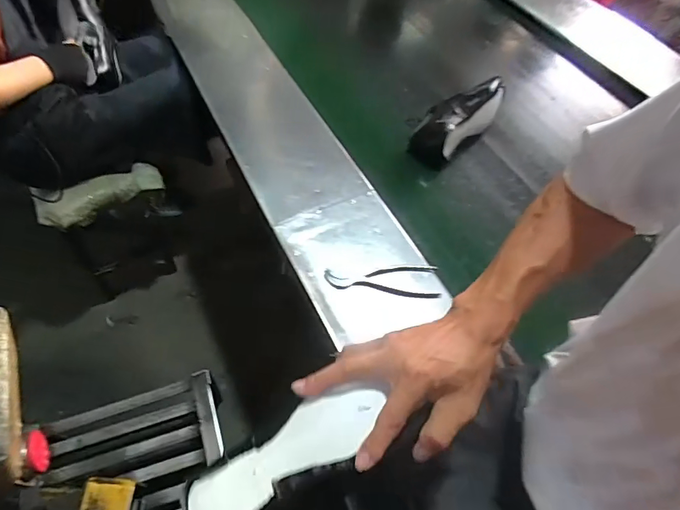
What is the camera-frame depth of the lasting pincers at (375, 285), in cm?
76.3
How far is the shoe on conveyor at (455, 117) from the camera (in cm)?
99.1
